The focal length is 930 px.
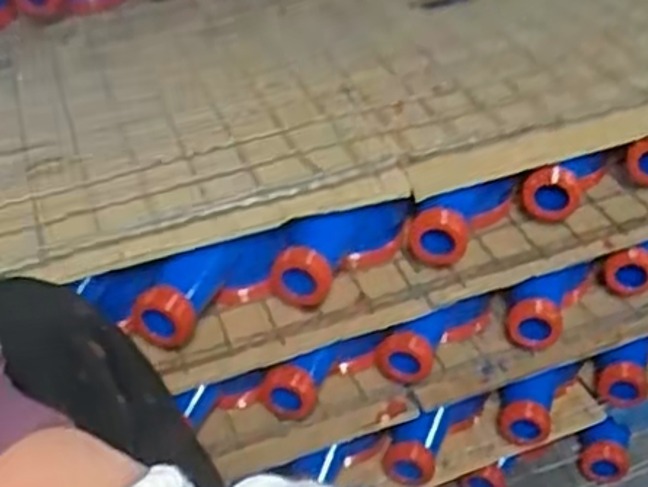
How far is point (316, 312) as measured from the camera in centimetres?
67.0

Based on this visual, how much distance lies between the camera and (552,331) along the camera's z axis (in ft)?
2.311

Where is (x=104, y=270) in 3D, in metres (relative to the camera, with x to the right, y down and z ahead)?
(-0.136, 0.017, 0.573)

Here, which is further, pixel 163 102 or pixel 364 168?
pixel 163 102

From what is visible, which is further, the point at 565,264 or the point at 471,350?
the point at 471,350

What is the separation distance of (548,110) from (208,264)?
0.855 ft

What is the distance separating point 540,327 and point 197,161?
0.942 feet

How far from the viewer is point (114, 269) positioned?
576mm

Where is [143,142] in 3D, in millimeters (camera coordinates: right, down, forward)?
(-129, -73, 661)

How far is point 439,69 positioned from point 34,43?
0.371 m

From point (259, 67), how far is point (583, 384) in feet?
1.348

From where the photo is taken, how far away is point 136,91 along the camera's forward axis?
28.49 inches

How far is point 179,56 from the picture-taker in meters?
0.741

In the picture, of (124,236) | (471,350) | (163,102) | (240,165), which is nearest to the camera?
(124,236)

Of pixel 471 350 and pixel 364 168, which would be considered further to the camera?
pixel 471 350

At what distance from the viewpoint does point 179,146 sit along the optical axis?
25.20 inches

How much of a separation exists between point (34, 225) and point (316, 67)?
0.252 meters

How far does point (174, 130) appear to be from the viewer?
2.219 ft

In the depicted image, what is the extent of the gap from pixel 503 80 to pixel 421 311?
18.3 cm

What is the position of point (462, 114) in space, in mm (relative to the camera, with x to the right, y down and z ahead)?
(98, -91, 654)

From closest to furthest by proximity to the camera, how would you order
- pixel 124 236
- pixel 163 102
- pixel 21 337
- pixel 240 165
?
pixel 21 337 < pixel 124 236 < pixel 240 165 < pixel 163 102

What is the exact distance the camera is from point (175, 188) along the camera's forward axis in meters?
0.616

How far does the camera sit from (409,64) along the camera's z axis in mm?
711
